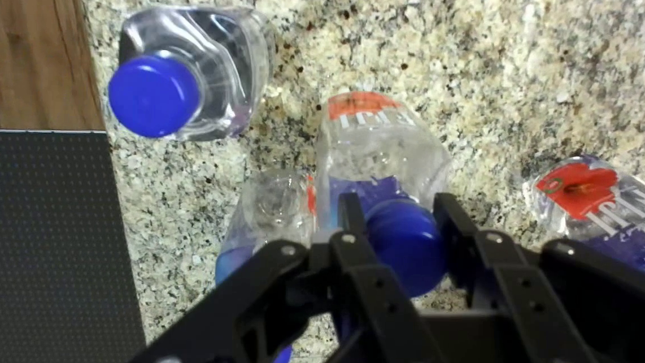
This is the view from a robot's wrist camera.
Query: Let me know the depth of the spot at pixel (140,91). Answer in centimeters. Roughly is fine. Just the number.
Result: 15
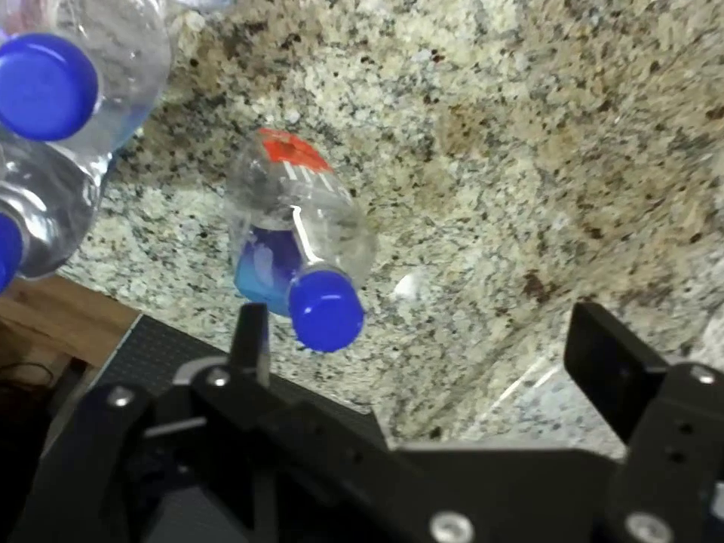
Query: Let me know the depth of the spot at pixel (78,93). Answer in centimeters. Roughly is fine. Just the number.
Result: 16
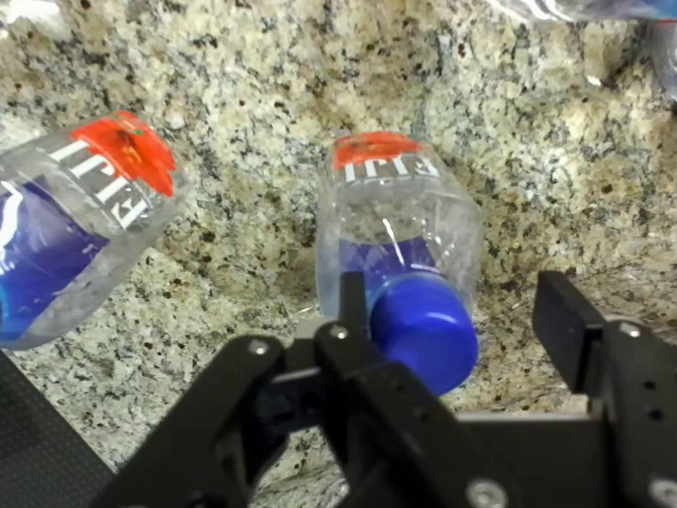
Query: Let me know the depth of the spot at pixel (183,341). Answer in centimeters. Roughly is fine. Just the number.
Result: 35
